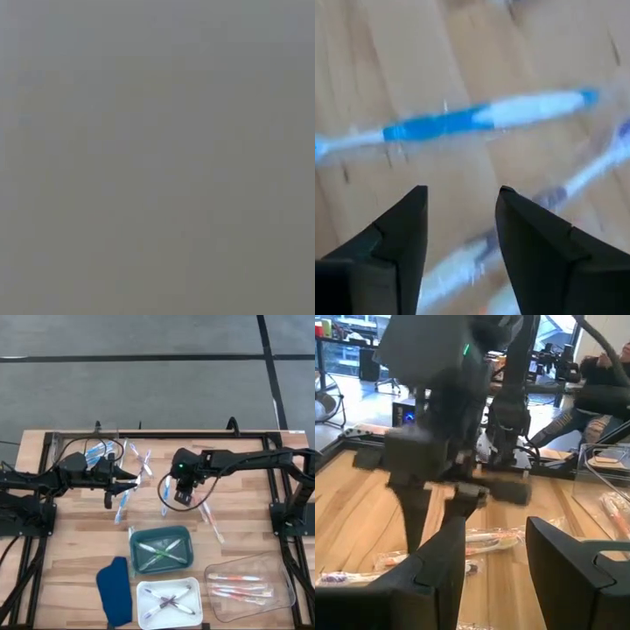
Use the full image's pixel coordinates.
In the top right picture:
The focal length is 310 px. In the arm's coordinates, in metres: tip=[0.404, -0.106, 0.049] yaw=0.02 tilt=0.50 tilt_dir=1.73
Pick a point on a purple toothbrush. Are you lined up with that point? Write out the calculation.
Purple toothbrush: at (623, 137)
Going straight down, the gripper lands at: (461, 193)
Gap right in the picture ≈ 0.082 m
Gap up in the picture ≈ 0.029 m
Picture right, in the arm's axes = (cos(yaw), sin(yaw)) = (cos(0.02), sin(0.02)) = (1.000, 0.020)
Picture up, in the arm's axes = (-sin(yaw), cos(yaw)) = (-0.020, 1.000)
Move = gap right · picture right + gap up · picture up = 0.082 · (1.000, 0.020) + 0.029 · (-0.020, 1.000) = (0.081, 0.031) m
Goal = tip + move = (0.404, -0.106) + (0.081, 0.031) = (0.485, -0.075) m
Distance to move = √(0.081² + 0.031²) = 0.087 m
Lined up (within 0.02 m)? 0.087 ≥ 0.02, so no
